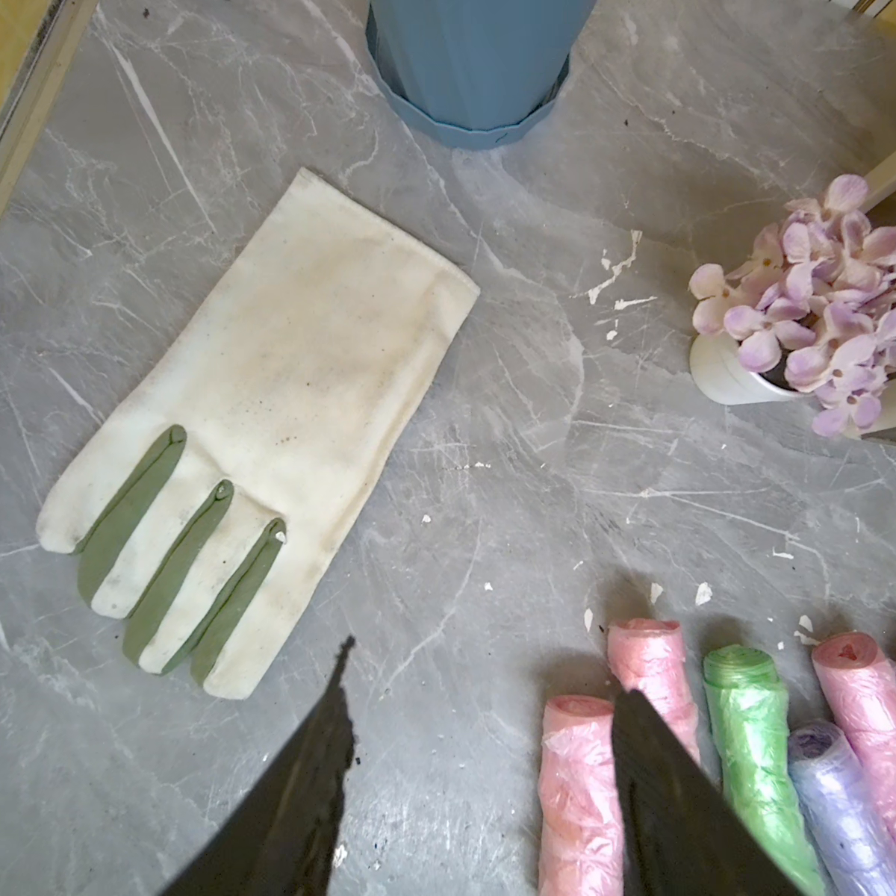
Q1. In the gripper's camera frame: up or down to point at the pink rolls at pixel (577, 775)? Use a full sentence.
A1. To aim directly at the pink rolls at pixel (577, 775), the end effector must shift, in its own camera frame, down.

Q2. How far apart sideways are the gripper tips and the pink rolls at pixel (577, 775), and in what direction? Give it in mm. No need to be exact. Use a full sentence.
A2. To be in line with the pink rolls at pixel (577, 775), the fingertips should slide 49 millimeters right.

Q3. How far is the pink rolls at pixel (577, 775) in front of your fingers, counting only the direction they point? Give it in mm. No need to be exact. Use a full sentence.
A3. The gripper's remaining advance to be level with the pink rolls at pixel (577, 775) is 84 millimeters.

